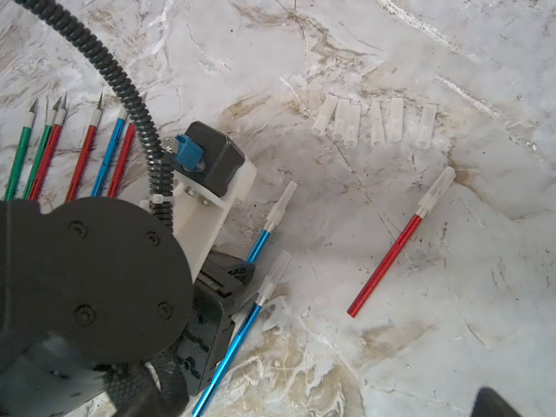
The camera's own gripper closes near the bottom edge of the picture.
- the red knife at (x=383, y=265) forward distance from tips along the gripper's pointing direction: 18 cm
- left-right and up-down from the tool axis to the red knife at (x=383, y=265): Right by 5 cm / down by 9 cm
